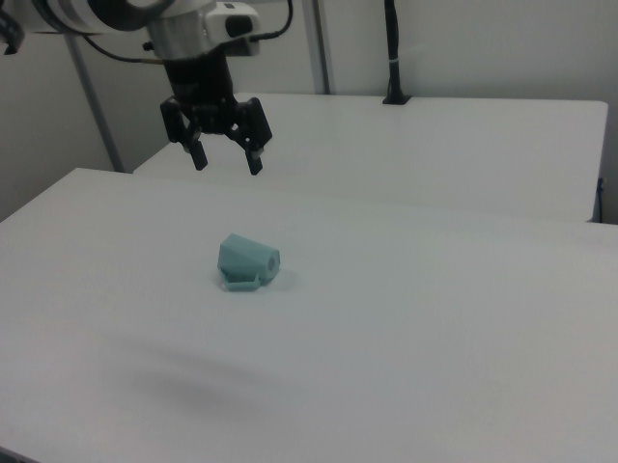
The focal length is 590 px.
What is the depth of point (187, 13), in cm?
65.3
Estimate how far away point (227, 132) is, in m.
0.748
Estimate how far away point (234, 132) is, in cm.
74.3
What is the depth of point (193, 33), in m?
0.664
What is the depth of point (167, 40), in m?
0.667
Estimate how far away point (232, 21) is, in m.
0.682
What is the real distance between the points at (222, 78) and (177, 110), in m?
0.098
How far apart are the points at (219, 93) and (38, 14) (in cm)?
21.1
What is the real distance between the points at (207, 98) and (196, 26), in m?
0.087
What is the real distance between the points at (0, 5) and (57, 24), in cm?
5.4
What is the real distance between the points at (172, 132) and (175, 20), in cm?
18.0
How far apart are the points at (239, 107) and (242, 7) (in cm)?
12.0
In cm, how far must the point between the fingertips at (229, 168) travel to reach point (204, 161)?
4.4
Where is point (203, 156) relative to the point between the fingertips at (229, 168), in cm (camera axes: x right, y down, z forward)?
-3.9, -1.8, 1.5
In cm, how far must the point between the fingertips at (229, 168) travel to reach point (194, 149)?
5.4
